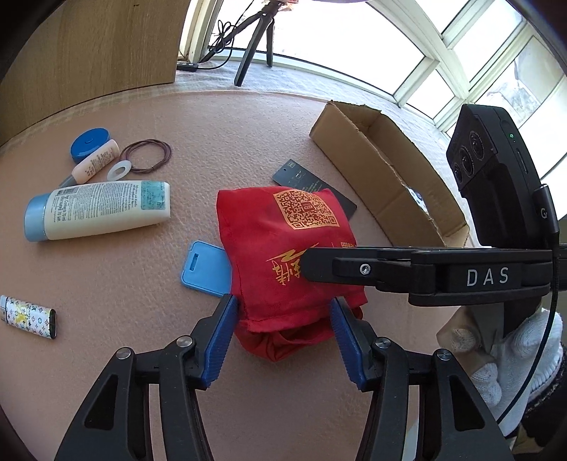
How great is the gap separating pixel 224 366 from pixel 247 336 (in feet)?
0.11

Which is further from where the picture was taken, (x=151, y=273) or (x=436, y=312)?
(x=436, y=312)

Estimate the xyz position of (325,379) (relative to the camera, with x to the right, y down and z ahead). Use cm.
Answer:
(3.3, 11.0, 14.8)

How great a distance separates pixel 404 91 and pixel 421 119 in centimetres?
35.4

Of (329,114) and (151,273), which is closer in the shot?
(151,273)

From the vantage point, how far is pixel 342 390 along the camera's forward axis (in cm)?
14.7

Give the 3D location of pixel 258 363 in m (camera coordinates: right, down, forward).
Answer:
(-0.019, 0.087, 0.138)

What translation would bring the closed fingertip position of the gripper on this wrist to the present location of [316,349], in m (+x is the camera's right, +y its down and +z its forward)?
(0.026, 0.051, 0.028)

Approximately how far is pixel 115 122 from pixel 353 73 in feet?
2.52

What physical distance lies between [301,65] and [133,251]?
617 millimetres

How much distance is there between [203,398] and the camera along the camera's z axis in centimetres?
11.2

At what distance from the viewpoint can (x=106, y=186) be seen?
12.4 centimetres

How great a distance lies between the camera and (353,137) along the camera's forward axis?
9.13 inches

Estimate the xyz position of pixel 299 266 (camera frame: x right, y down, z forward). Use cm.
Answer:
(0.8, 1.4, 12.4)

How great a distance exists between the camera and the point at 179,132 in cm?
20.6

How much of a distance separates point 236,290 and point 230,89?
13.13 inches

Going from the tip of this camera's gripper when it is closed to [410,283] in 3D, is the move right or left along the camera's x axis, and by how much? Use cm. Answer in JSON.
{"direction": "right", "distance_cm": 4.9}

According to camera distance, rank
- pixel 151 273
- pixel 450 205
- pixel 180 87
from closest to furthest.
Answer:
pixel 151 273
pixel 180 87
pixel 450 205

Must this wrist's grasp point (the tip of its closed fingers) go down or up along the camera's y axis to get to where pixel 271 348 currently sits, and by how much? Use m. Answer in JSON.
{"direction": "down", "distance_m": 0.031}

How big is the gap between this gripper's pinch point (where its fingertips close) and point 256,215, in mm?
55

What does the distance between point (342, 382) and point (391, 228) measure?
18.1cm

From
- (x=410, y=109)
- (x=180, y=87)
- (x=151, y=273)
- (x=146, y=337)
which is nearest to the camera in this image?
(x=146, y=337)

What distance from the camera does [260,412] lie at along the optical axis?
0.12 meters

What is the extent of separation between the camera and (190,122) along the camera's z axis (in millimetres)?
219

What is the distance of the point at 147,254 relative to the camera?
14.1cm

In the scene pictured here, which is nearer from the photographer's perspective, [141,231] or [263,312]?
[263,312]

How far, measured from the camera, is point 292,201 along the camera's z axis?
145 mm
